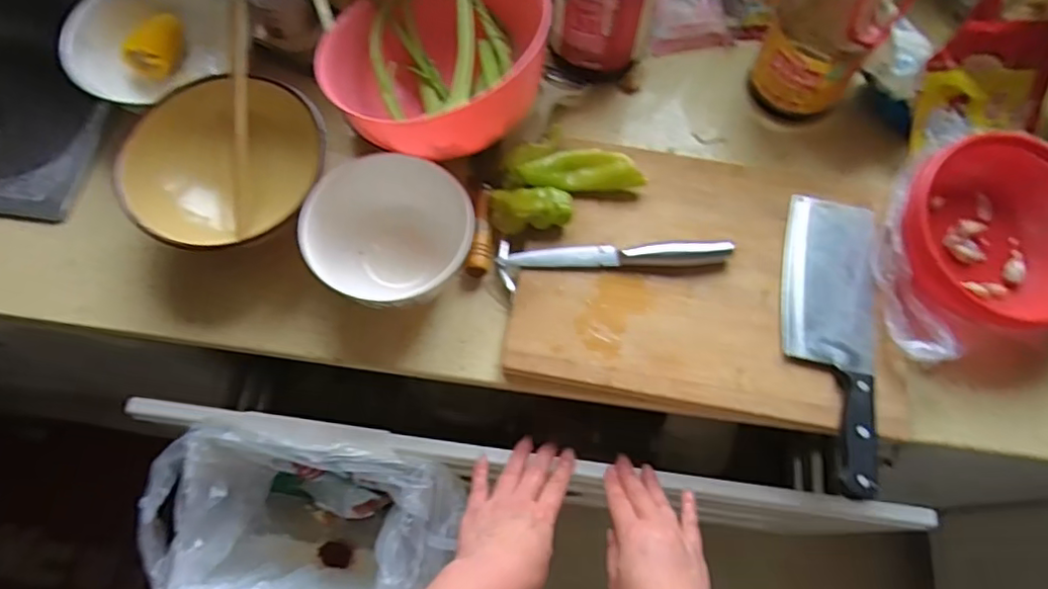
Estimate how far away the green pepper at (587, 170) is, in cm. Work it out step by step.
Endpoints: (512, 171), (641, 171)
Actual span ≈ 12.5 cm
Span in the image = 641 - 512 = 129 px
Focal length ≈ 610 px
Depth = focal length × actual span / span in the image = 610 × 12.5 / 129 = 59.1 cm
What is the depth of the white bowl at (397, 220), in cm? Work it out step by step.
Endpoints: (297, 228), (475, 228)
Actual span ≈ 16.1 cm
Span in the image = 475 - 297 = 178 px
Depth = focal length × actual span / span in the image = 610 × 16.1 / 178 = 55.2 cm
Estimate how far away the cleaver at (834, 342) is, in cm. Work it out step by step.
Endpoints: (840, 203), (846, 496)
Actual span ≈ 26.2 cm
Span in the image = √((846 - 840)² + (496 - 203)²) = 293 px
Depth = focal length × actual span / span in the image = 610 × 26.2 / 293 = 54.5 cm
